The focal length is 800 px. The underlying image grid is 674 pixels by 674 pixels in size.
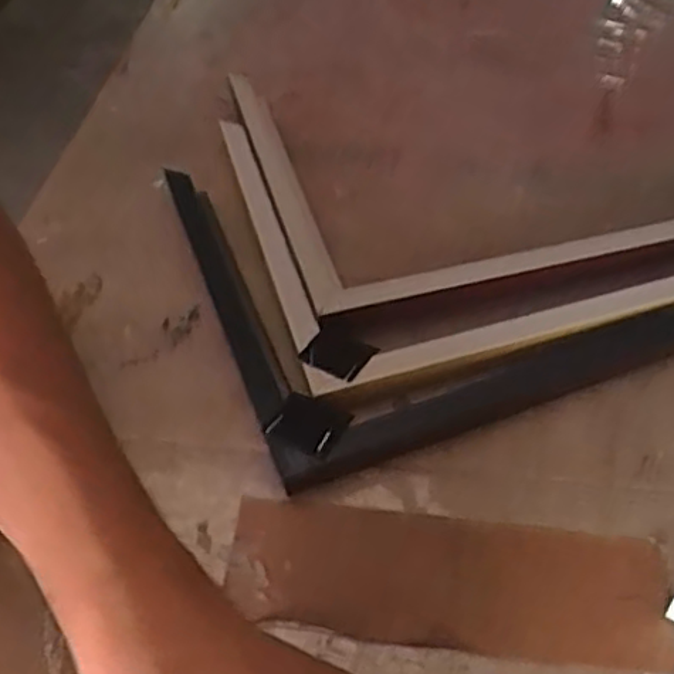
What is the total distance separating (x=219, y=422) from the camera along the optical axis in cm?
34.2

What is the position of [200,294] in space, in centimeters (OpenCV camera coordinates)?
(-6.6, -2.1, 38.8)

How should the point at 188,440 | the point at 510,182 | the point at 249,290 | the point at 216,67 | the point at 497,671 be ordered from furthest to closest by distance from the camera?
1. the point at 216,67
2. the point at 510,182
3. the point at 249,290
4. the point at 188,440
5. the point at 497,671

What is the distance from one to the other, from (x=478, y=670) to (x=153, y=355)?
0.645 feet

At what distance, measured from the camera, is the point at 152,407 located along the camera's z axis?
355 millimetres

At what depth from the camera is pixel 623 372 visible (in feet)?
1.13

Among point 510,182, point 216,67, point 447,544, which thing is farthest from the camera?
point 216,67

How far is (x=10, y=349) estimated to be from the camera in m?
0.26

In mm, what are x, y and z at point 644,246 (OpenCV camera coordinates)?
(146, -43, 374)

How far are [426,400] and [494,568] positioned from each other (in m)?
0.07

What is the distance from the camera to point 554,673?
273 millimetres

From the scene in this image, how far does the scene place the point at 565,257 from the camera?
366 millimetres

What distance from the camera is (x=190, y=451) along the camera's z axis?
337 millimetres

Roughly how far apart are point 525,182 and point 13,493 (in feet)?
1.07

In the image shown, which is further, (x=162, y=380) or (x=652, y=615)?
(x=162, y=380)

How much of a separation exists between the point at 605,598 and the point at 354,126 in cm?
30.6

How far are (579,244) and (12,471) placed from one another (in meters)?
0.26

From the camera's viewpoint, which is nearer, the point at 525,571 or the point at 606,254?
the point at 525,571

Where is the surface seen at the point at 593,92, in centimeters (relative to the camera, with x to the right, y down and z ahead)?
(15.3, -14.6, 47.2)

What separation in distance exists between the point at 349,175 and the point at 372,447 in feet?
0.64

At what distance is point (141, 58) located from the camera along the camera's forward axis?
552 mm

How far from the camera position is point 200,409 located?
34.9 cm

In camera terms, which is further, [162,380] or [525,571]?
[162,380]
